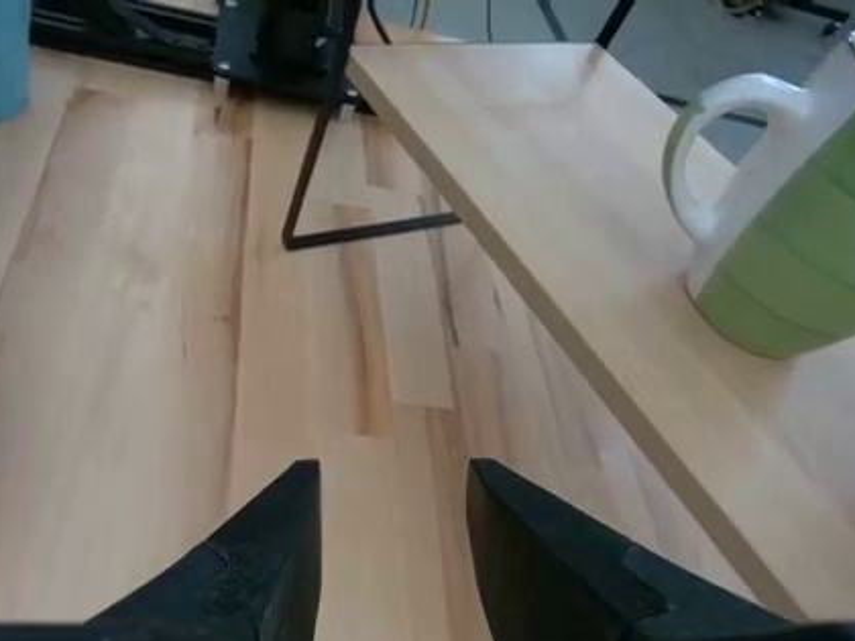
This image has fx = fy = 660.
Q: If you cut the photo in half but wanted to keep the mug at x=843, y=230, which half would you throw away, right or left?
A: left
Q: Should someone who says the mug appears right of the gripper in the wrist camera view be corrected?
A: no
